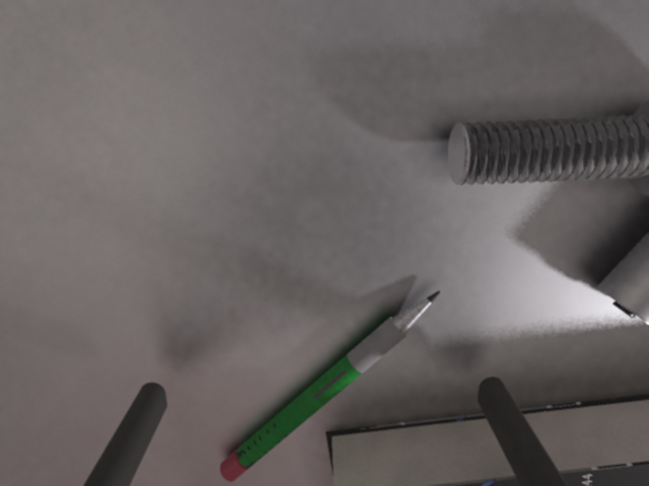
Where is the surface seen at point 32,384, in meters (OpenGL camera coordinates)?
(-0.097, -0.047, -0.147)

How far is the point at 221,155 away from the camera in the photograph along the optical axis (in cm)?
12.4

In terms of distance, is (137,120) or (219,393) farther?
(219,393)

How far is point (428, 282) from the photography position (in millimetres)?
137

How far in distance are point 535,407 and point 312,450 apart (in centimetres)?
7.9

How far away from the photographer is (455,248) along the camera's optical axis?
13.3cm

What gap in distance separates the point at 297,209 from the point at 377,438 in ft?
0.273

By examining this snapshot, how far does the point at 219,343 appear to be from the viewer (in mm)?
143

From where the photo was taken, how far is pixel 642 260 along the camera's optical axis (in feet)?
0.402

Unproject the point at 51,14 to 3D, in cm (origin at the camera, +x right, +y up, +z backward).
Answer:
(-6.9, 5.8, -11.2)

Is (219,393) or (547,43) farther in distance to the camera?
(219,393)

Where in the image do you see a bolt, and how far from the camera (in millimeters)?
(553,150), 105 millimeters

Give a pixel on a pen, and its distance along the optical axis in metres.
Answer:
[323, 390], 0.140 metres

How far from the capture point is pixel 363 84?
4.65 inches

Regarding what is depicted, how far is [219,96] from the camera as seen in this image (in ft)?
0.390

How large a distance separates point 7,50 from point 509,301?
158 mm

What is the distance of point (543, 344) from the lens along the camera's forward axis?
0.472 ft
